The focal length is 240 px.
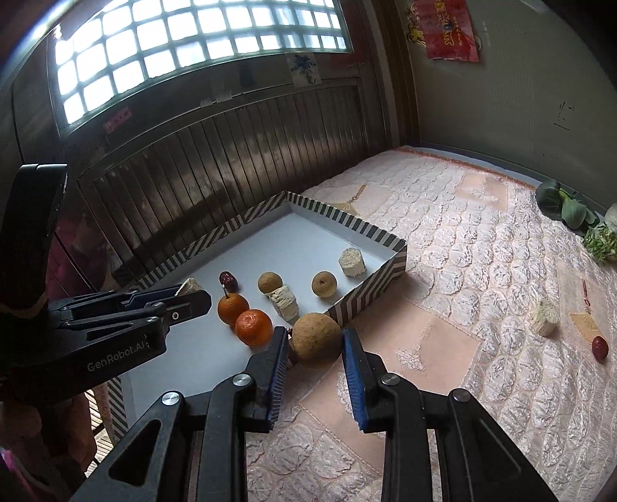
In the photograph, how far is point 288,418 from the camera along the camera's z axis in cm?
15.4

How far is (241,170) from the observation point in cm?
38.8

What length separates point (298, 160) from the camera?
45.7 centimetres

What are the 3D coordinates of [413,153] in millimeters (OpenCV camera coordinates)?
(260, -301, 498)

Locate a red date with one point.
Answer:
(600, 348)

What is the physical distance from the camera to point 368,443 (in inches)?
5.04

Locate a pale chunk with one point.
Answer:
(544,317)

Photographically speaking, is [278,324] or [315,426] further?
[278,324]

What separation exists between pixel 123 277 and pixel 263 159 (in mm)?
330

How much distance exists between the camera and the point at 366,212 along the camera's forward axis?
33.4 centimetres

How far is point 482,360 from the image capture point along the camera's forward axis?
5.74 inches

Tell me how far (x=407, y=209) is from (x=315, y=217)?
5.45 inches

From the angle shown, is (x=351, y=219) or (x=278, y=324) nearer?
(x=278, y=324)

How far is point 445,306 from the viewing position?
192 millimetres

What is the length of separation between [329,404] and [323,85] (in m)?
0.556

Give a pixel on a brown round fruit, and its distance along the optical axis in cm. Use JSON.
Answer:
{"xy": [317, 339], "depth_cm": 10.8}

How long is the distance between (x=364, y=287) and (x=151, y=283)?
0.286m

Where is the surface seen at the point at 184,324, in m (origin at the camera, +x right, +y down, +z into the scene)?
(-0.146, 0.059, 0.245)

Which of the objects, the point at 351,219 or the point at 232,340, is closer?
the point at 232,340

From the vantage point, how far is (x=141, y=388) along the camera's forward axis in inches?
7.40
